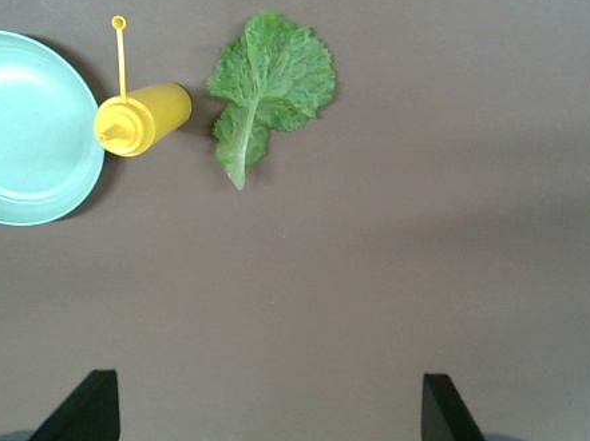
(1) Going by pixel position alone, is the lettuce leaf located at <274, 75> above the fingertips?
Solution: yes
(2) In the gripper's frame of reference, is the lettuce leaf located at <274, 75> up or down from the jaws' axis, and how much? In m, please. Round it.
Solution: up: 0.14
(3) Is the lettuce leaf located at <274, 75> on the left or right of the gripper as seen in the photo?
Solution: left
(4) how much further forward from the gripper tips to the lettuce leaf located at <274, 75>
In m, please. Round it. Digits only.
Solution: 0.36
